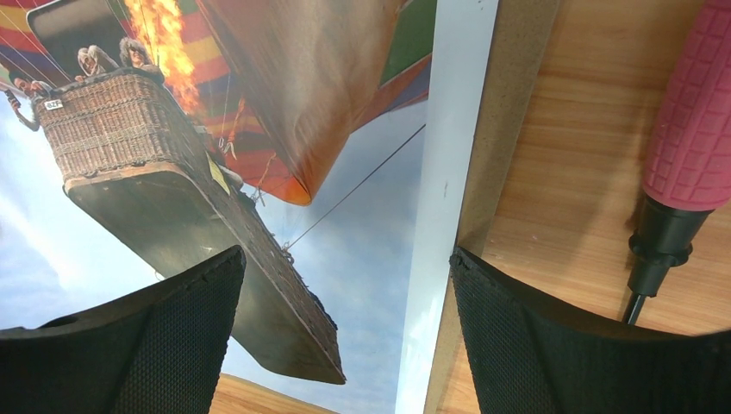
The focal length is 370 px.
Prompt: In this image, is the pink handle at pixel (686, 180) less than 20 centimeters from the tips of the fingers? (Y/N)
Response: Y

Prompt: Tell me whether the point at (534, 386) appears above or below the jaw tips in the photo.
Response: below

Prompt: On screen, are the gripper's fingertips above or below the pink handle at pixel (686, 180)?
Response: below

